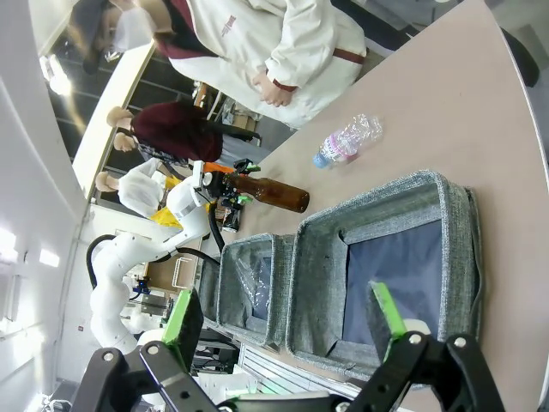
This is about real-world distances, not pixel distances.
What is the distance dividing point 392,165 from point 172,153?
2.106 metres

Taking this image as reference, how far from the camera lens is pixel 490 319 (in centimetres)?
26.3

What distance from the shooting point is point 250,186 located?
667 mm

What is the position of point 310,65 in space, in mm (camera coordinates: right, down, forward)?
(83, -348, 686)

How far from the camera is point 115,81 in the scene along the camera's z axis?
4629 mm

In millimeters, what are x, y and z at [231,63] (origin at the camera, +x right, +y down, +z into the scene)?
(-115, -385, 747)

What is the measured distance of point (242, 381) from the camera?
1.014 metres

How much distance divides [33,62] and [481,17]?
2992mm

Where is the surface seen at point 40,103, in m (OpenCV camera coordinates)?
(-2.298, -1.060, 2.310)

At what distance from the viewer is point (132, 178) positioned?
8.449ft

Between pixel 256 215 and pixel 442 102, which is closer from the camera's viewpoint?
pixel 442 102

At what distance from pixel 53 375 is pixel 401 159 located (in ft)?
19.608

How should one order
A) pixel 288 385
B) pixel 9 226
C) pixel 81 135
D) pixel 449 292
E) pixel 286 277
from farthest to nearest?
pixel 81 135 > pixel 9 226 > pixel 288 385 > pixel 286 277 > pixel 449 292

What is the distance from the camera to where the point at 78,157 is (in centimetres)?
495.2

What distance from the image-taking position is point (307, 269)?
517 mm

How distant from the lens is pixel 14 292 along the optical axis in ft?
7.734

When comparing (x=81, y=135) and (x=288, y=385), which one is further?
(x=81, y=135)

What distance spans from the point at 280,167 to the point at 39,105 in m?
2.856

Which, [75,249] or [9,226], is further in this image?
[75,249]

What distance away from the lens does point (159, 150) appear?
2.309 meters

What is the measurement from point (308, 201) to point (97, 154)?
5.621 metres

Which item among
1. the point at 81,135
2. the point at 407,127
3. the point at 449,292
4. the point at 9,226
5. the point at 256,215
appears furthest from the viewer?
the point at 81,135

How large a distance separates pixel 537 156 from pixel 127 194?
9.004ft
